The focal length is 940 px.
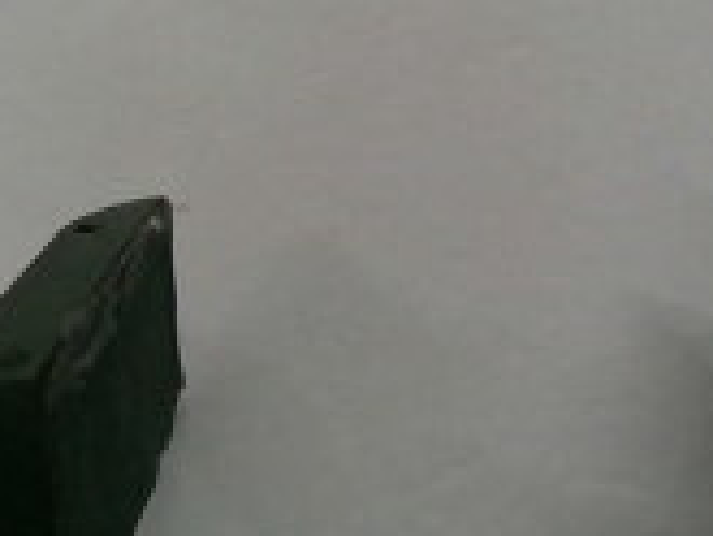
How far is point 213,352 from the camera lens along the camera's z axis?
4.48 inches

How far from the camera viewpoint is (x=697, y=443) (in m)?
0.11

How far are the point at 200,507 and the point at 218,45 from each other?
0.06 m

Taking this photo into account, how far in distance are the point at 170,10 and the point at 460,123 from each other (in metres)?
0.05

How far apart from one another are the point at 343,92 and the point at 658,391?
5.7cm

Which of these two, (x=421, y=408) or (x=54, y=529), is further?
(x=421, y=408)

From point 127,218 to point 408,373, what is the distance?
0.04 m

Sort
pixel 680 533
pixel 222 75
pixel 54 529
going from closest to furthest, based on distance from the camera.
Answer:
1. pixel 54 529
2. pixel 680 533
3. pixel 222 75

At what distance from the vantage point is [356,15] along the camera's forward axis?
0.444 ft

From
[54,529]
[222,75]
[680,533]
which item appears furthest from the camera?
[222,75]

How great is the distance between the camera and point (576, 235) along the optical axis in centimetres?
11.9

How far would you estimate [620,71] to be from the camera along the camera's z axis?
0.13 metres

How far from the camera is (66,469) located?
0.210ft

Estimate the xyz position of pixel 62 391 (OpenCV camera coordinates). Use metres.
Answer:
(-0.020, 0.008, 0.064)

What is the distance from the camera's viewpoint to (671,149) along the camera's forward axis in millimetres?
125

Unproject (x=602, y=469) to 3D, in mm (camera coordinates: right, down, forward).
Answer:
(28, 23, 107)

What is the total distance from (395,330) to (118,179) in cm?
4.2

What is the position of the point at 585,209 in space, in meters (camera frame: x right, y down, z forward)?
(0.030, -0.008, 0.121)

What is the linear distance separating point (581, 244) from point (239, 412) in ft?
0.15

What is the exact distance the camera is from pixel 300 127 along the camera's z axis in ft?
0.42

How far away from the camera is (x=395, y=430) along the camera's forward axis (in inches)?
4.31

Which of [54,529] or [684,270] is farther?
[684,270]
